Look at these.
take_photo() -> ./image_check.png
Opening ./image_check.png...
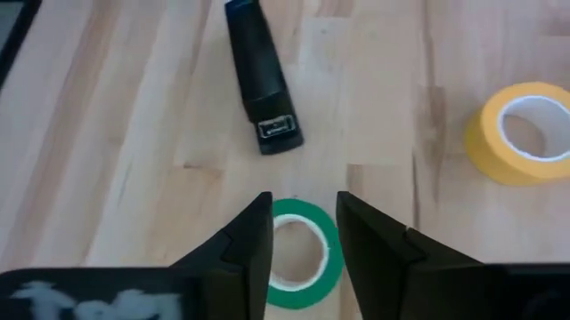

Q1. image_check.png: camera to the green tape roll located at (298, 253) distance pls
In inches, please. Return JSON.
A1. {"answer_in": 7.4}

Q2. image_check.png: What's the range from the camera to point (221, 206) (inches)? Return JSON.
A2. {"answer_in": 8.0}

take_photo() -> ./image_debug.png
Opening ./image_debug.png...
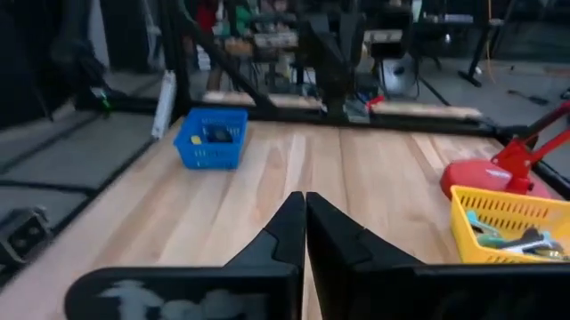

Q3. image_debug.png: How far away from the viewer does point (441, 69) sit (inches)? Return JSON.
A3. {"answer_in": 185.4}

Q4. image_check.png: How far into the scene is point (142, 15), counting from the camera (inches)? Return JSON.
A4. {"answer_in": 10.7}

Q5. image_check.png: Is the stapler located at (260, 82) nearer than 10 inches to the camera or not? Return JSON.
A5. {"answer": true}

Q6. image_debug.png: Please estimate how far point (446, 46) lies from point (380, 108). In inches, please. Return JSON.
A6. {"answer_in": 187.0}

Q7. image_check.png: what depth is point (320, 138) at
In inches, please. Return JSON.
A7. {"answer_in": 8.3}

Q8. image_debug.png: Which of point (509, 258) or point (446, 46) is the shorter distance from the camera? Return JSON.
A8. {"answer": "point (509, 258)"}

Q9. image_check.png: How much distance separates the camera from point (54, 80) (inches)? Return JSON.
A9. {"answer_in": 10.3}

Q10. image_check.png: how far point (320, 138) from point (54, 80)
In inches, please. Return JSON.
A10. {"answer_in": 9.8}

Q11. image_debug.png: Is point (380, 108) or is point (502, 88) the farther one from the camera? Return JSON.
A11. {"answer": "point (502, 88)"}

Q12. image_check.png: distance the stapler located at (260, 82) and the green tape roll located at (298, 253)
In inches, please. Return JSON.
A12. {"answer_in": 4.4}

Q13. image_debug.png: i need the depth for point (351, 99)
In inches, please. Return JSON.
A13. {"answer_in": 26.5}

